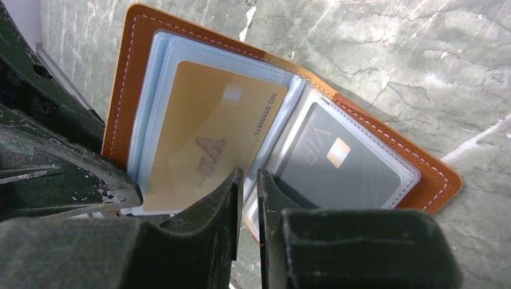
[request] Are my finger tips less than 30mm off from the gold card seen at [224, 103]?
A: No
B: Yes
[reply] A: No
[request] How close are the fingertips to the dark grey card seen at [332, 176], distance-wise?
A: 88mm
B: 50mm
[reply] B: 50mm
[request] Right or left: which way to slide the gripper toward the card holder seen at [438, 185]?
A: left
B: right
[reply] B: right
[request] Distance of the card holder seen at [438, 185] from the lens?
A: 95mm
B: 217mm
C: 143mm
[reply] A: 95mm
